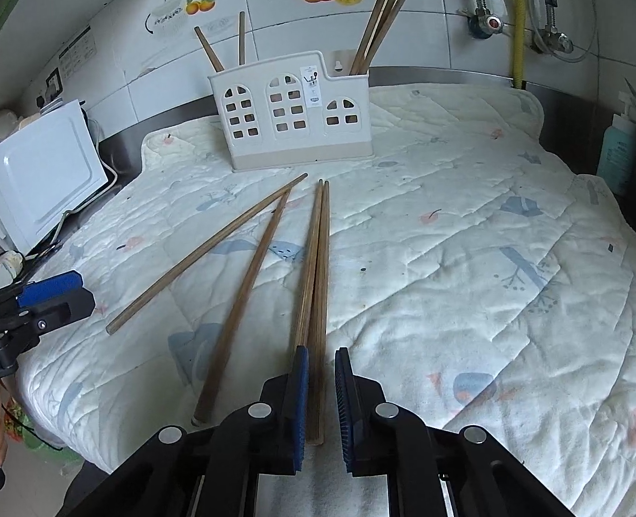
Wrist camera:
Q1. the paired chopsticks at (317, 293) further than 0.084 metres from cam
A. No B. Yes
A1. B. Yes

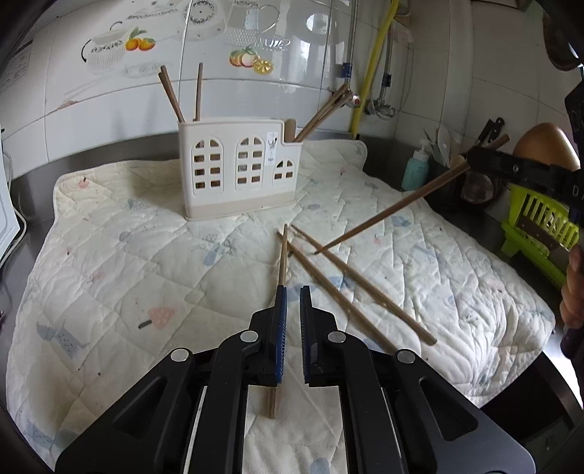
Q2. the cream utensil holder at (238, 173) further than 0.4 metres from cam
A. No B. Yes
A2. A. No

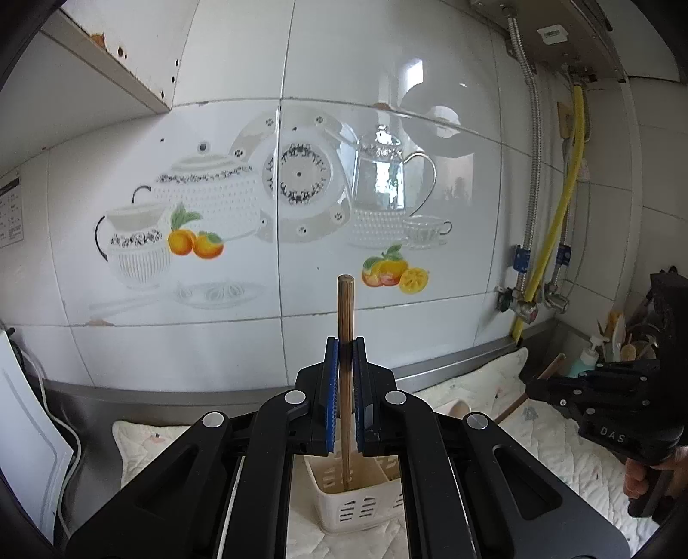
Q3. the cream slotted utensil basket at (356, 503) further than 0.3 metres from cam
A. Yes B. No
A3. B. No

